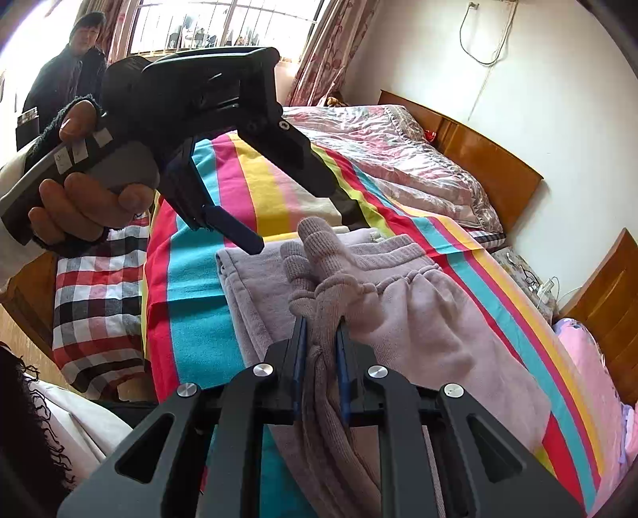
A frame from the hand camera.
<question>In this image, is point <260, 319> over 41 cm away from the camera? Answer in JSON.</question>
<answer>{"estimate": false}</answer>
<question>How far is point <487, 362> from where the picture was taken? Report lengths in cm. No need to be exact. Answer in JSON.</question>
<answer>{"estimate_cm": 17}</answer>
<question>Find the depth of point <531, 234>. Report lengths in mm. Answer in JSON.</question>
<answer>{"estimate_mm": 1083}</answer>
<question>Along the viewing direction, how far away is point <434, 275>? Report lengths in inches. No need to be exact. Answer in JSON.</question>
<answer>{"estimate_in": 9}</answer>
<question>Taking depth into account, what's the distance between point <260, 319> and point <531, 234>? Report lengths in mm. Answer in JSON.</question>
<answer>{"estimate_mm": 1625}</answer>
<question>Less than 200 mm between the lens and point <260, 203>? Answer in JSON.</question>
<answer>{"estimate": false}</answer>
